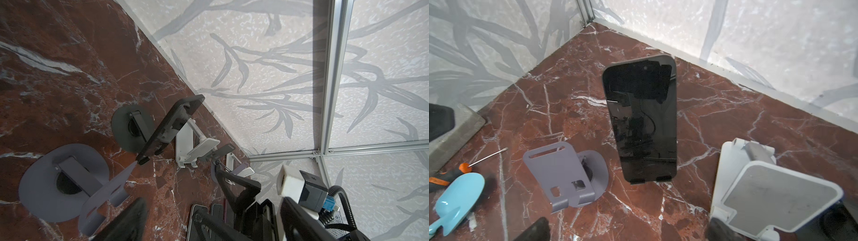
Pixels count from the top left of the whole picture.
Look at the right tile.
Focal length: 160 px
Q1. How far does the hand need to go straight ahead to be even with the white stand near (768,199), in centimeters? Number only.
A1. 4.4

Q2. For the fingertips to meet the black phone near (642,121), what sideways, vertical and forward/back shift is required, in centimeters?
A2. right by 2.0 / up by 2.1 / forward by 9.9

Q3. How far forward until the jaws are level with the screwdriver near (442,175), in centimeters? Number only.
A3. 16.4

